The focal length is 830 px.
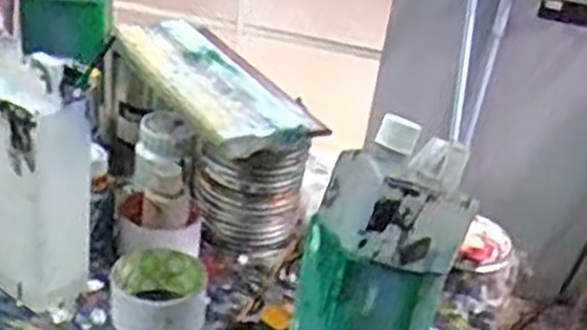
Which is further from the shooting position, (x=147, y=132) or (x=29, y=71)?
(x=147, y=132)

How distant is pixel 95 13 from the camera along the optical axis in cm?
87.2

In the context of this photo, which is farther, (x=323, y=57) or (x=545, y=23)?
(x=323, y=57)

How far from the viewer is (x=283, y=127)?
736 millimetres

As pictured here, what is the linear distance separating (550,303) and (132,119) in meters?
1.40

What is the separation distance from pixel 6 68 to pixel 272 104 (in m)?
0.25

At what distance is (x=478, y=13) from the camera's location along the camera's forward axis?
2098mm

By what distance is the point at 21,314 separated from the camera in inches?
28.00

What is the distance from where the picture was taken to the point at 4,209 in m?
0.69

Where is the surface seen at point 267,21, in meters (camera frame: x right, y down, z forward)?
(-0.077, -0.424, 2.474)

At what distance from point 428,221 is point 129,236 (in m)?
0.33

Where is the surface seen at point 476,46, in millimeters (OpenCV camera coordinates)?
(477, -310, 2218)

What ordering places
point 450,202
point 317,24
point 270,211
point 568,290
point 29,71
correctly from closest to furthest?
point 450,202, point 29,71, point 270,211, point 568,290, point 317,24

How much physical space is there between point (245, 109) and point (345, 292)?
0.25 metres

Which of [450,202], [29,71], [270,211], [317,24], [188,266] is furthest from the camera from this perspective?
[317,24]

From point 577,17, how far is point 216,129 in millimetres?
1480

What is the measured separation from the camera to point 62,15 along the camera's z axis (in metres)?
0.90

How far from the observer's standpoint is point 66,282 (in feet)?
2.34

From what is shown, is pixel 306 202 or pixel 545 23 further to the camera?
pixel 545 23

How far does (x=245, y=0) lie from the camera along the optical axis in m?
2.48

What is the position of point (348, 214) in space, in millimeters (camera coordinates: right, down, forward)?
(37, 34, 565)

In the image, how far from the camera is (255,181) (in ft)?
2.63

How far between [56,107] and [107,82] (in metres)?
0.28
